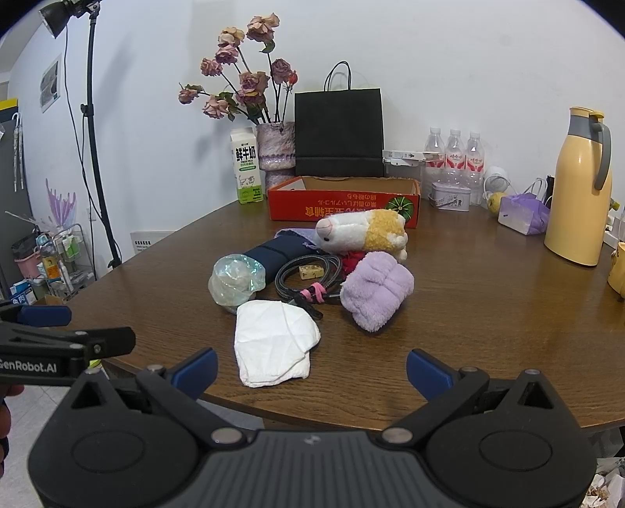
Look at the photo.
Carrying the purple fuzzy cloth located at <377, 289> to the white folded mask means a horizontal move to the left in the frame.
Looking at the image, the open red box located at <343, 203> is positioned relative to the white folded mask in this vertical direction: up.
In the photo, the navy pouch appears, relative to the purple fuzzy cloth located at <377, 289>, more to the left.
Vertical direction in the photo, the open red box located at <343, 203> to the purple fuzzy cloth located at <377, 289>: down.
